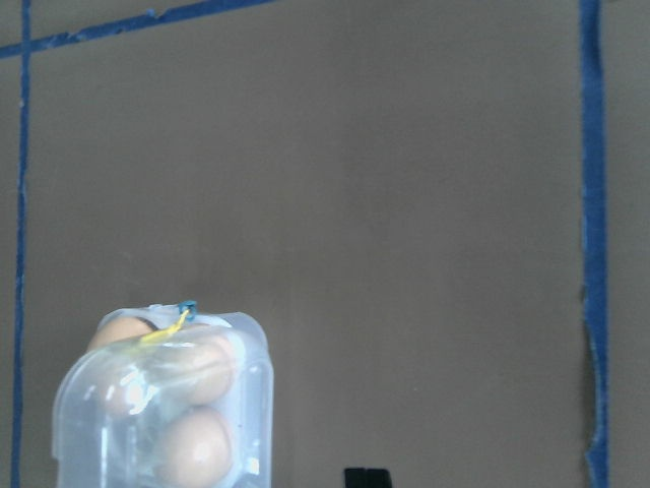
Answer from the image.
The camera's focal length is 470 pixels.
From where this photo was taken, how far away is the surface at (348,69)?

approx. 0.274 m

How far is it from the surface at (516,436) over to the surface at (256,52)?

approx. 0.266 m

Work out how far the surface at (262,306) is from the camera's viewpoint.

approx. 0.292 m

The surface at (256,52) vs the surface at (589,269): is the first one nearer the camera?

nope

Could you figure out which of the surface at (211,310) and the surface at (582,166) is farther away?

the surface at (211,310)

